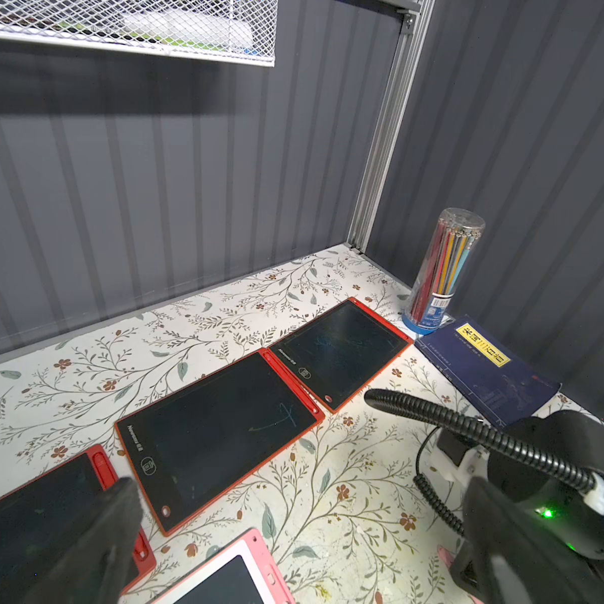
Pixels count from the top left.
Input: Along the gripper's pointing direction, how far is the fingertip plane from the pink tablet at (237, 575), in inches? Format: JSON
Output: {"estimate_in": 4.3}
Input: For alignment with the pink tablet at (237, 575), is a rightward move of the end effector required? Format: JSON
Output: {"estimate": false}
